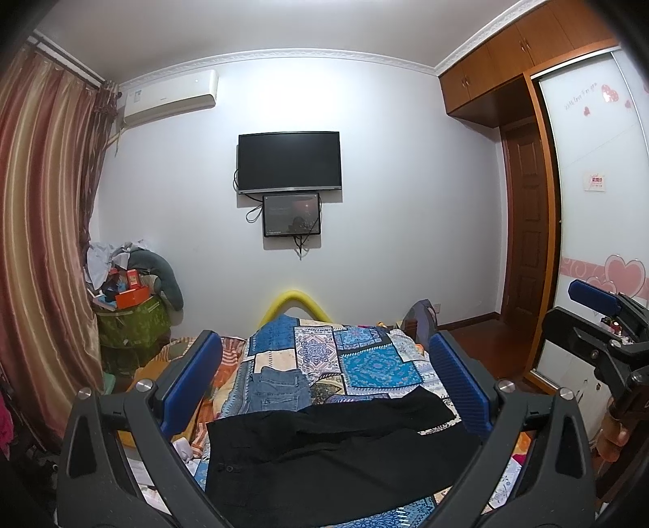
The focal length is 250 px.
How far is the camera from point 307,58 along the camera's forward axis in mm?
1549

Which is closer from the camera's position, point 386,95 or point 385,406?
point 385,406

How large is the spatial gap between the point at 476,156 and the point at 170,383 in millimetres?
2598

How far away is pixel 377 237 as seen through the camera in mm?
1866

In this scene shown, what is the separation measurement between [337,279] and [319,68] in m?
1.736

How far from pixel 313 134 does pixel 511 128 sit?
1.915m

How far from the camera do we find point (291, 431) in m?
0.445

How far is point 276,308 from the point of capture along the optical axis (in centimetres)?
179.4

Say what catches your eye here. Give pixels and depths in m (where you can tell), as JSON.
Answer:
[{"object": "wooden wardrobe", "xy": [523, 53]}, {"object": "smaller screen", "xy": [291, 215], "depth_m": 1.669}, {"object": "dark television", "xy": [289, 161], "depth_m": 1.608}, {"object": "bed", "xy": [377, 366], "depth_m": 0.836}, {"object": "air conditioner", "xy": [170, 98], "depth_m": 1.307}]

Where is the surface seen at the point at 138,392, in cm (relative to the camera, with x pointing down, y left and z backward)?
(5.0, 7.1, -6.5)

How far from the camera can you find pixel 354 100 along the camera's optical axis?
5.480 feet

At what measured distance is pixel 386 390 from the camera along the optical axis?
0.694 m

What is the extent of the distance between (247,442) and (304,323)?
67.2 cm

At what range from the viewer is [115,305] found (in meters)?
1.165

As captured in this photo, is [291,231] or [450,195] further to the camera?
[450,195]

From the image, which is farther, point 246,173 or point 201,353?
point 246,173

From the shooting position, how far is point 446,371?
10.0 cm

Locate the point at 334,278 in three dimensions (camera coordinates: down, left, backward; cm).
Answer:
(11.6, -5.9, -186.3)
